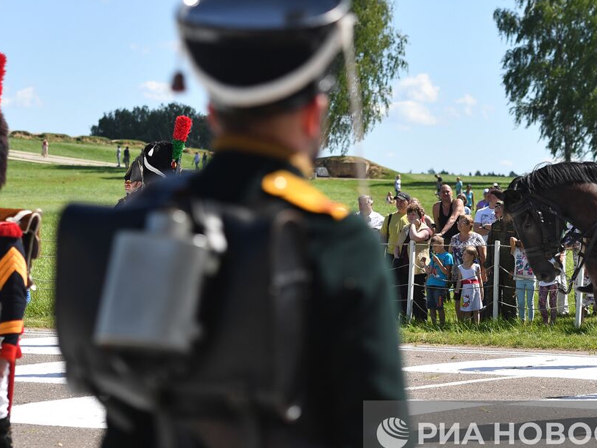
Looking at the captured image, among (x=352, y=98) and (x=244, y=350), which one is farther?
(x=352, y=98)

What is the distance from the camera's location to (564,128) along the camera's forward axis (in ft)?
193

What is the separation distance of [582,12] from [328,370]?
56.7 m

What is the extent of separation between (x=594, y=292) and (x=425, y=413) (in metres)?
1.83

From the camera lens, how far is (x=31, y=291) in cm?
2401

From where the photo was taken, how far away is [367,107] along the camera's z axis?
63.7m

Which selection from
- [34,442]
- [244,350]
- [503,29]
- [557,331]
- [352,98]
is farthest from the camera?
[503,29]

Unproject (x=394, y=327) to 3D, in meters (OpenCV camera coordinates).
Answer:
(0.20, 0.21, 2.52)

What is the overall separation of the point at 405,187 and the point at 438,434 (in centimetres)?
5477

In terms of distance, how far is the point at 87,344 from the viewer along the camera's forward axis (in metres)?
2.44

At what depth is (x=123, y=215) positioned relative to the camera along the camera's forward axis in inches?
96.4

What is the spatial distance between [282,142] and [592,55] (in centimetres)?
5661

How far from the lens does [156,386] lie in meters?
2.37

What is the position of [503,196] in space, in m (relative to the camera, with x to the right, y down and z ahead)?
(1.83, -0.25, 10.84)

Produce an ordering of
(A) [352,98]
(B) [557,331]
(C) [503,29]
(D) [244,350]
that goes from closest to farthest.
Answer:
1. (D) [244,350]
2. (A) [352,98]
3. (B) [557,331]
4. (C) [503,29]

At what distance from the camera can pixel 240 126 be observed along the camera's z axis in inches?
101

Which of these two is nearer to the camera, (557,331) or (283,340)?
(283,340)

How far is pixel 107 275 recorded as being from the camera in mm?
2398

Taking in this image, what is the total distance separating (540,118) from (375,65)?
9.38m

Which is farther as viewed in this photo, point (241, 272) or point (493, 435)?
point (493, 435)

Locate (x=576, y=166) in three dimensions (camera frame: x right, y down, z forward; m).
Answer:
(2.41, -0.50, 10.50)

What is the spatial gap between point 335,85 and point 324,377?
744 mm

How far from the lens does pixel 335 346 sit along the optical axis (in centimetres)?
243
